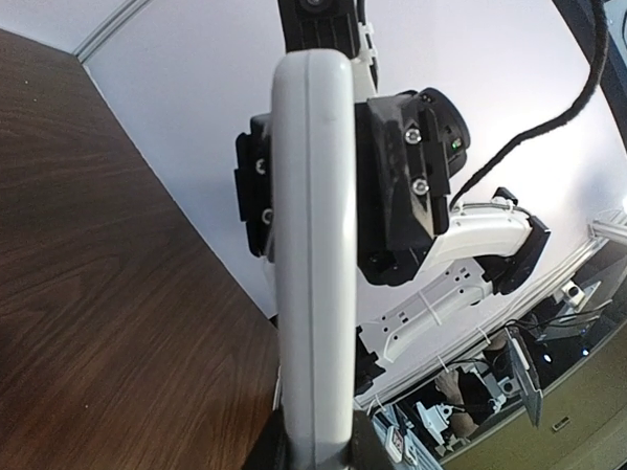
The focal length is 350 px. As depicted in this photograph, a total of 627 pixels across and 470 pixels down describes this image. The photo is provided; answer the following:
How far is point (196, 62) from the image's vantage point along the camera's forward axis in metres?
0.619

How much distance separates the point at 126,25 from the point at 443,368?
104.1 centimetres

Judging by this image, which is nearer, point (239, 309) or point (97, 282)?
point (97, 282)

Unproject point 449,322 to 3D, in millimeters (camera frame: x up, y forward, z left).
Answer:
(-193, 723, -301)

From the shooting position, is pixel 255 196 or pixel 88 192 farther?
pixel 88 192

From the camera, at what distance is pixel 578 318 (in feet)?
1.795

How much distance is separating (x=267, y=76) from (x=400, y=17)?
0.966 ft

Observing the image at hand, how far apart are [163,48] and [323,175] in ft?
2.395

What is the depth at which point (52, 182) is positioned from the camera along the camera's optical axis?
0.313 meters

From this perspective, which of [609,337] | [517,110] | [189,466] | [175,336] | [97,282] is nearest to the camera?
[189,466]

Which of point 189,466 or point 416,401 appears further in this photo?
point 416,401

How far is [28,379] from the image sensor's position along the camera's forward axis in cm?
17.2

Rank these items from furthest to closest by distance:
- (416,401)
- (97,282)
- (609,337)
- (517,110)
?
(609,337), (416,401), (517,110), (97,282)

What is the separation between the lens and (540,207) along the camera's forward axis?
671 millimetres

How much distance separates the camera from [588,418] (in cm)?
188.9

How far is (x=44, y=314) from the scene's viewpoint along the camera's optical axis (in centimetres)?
21.8

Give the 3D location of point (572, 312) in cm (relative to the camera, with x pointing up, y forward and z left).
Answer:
(-18.4, 68.3, -62.8)

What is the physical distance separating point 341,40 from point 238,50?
55.7cm

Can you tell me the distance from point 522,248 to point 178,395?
424 mm

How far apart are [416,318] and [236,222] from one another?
0.388 meters

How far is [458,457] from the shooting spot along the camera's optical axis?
244.6 centimetres

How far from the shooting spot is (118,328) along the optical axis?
291 millimetres

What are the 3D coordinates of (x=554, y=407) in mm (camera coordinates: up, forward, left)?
(-1411, 2198, -1991)
